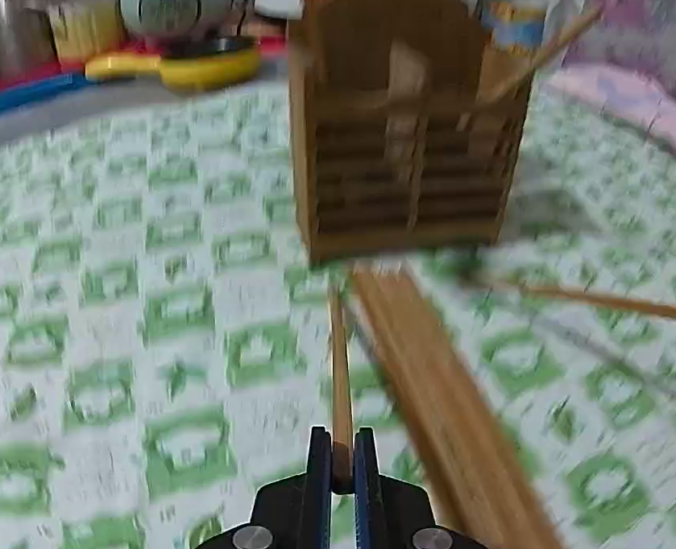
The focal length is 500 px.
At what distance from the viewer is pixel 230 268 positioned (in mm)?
325

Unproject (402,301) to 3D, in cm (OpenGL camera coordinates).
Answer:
(3.9, -1.6, -30.1)

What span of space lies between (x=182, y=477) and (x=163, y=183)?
28.7cm

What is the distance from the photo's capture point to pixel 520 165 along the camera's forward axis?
45.6 centimetres

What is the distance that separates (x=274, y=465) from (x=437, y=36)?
28.5cm

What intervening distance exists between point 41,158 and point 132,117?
12.6 centimetres

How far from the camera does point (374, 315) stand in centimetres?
29.1

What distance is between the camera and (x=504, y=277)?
1.064 feet

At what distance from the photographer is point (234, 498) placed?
0.20 meters

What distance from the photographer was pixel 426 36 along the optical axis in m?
0.30

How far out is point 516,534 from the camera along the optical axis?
0.18m

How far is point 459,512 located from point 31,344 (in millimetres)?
263

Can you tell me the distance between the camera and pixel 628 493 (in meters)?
0.20

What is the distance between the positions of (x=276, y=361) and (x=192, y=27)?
0.80 meters

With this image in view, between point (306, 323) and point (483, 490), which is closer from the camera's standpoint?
point (483, 490)

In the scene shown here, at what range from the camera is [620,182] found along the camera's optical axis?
44.8 centimetres

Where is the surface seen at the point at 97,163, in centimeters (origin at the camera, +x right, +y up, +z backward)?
(-24.4, 11.7, -45.6)

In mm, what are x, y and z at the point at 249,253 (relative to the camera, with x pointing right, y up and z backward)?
(-61, 15, -339)

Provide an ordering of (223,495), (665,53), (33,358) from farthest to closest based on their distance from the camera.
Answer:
1. (665,53)
2. (33,358)
3. (223,495)

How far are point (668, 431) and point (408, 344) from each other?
16.3 cm

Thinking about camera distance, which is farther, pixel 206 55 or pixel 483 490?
pixel 206 55

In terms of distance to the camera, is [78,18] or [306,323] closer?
[306,323]

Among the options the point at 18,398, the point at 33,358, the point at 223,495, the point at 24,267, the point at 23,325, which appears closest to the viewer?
the point at 223,495
